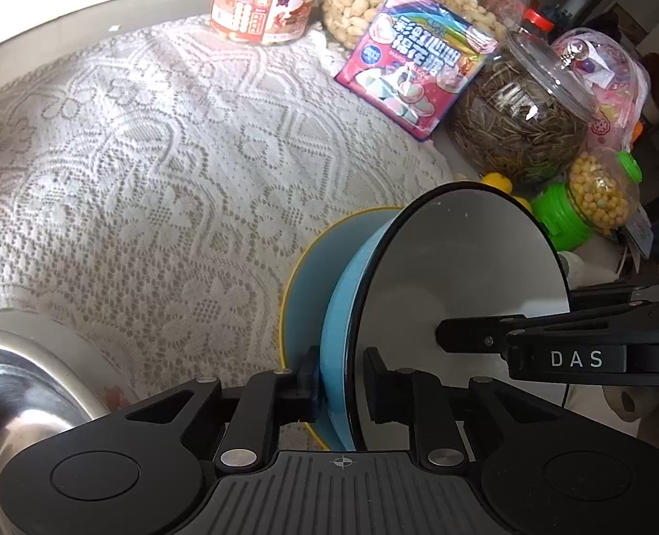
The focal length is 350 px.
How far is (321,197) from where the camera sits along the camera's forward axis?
0.27 metres

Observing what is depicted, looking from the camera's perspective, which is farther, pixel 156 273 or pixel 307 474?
pixel 156 273

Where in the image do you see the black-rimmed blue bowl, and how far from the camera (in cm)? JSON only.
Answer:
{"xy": [462, 289], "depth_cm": 16.3}

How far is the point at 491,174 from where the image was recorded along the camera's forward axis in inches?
12.70

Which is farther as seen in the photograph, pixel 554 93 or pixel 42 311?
pixel 554 93

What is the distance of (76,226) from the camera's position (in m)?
0.20

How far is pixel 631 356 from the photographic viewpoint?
0.08m

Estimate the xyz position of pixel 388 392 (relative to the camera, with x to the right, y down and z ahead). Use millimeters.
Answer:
(18, 38, 102)

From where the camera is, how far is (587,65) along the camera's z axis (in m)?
0.29

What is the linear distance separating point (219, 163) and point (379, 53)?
0.671 ft

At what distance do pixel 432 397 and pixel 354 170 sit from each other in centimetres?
24.2

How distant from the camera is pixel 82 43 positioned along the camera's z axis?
0.27 m

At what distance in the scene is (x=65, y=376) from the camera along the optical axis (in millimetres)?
101

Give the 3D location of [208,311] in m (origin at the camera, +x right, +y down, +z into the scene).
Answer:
(-0.075, 0.027, 0.208)

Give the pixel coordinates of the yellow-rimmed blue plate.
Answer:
[312, 270]

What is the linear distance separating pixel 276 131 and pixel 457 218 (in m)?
0.20

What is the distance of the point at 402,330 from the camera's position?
0.16m

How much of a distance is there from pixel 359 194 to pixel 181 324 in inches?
6.76

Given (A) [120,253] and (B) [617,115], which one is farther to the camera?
(B) [617,115]
